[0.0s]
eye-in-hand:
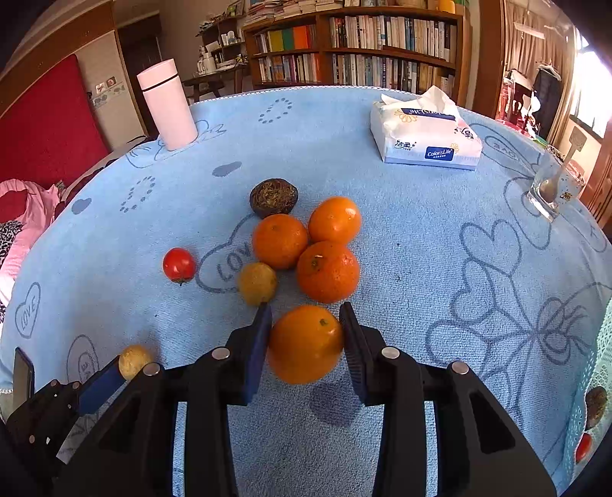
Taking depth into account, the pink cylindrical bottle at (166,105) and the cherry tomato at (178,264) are 11.3 inches apart.
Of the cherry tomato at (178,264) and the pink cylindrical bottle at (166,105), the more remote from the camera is the pink cylindrical bottle.
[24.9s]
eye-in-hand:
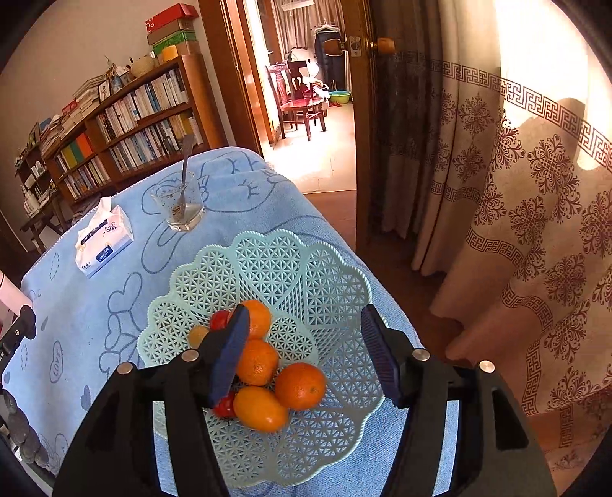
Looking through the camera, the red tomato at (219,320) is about 8.0 inches away.
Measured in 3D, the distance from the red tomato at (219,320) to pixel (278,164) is 83.2 inches.
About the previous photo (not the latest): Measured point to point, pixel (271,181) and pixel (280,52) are 68.6 inches apart.
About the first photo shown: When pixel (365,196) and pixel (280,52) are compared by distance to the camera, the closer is pixel (365,196).
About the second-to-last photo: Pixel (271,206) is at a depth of 7.3 inches.
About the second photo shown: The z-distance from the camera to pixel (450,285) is 26.0 inches.
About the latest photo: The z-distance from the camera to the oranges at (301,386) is 5.7 inches.
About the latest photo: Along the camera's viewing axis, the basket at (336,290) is 7.5 inches out.
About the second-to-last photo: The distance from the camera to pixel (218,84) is 89.9 inches.
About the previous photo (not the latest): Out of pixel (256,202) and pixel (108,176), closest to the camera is pixel (256,202).
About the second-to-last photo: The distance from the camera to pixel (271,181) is 7.6 inches.
